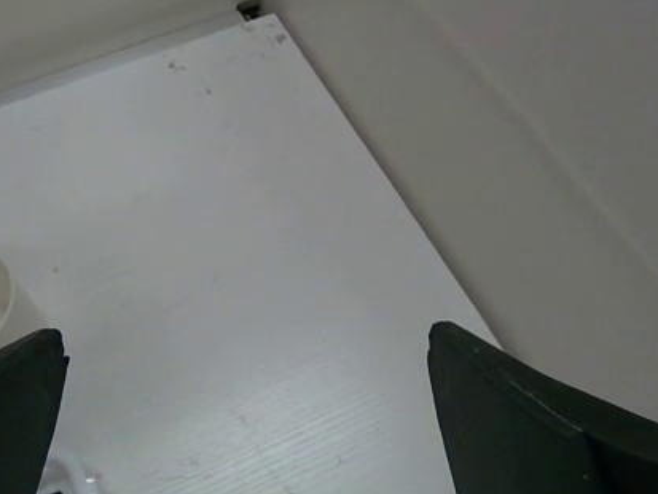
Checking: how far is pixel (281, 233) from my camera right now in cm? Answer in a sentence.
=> Seen from the camera, pixel (281, 233) lies at a depth of 48.0 cm.
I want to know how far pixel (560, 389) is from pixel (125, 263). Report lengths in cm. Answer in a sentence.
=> distance from pixel (560, 389) to pixel (125, 263) is roughly 39.9 cm
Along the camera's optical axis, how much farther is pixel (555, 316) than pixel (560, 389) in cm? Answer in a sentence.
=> Relative to the camera, pixel (555, 316) is deeper than pixel (560, 389) by 30.5 cm.
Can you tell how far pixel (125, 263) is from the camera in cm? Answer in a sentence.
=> From where the picture was taken, pixel (125, 263) is about 45.4 cm away.
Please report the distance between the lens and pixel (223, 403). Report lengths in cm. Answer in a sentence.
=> By my estimate, pixel (223, 403) is 41.4 cm from the camera.
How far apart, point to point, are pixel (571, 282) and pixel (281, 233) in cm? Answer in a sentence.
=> Going straight from pixel (571, 282) to pixel (281, 233) covers 20.5 cm.
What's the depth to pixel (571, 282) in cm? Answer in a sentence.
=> The distance from the camera to pixel (571, 282) is 38.6 cm.
